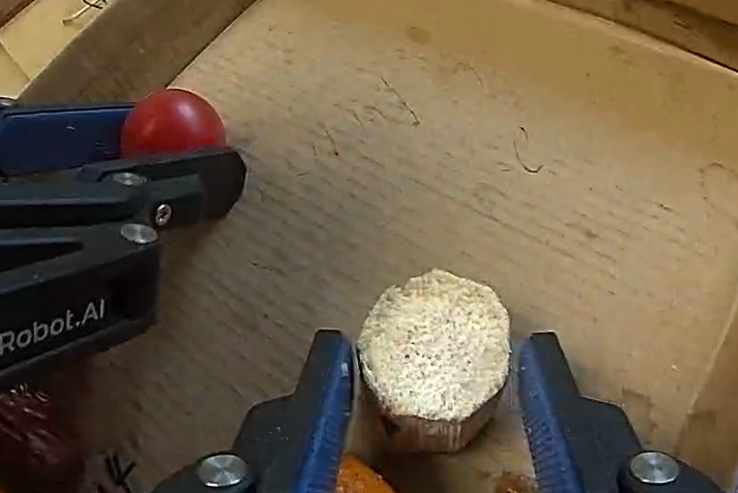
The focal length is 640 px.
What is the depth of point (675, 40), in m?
0.18
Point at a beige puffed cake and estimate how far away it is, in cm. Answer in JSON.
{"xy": [437, 356], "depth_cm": 11.9}
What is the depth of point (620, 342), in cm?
13.7
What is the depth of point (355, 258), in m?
0.16
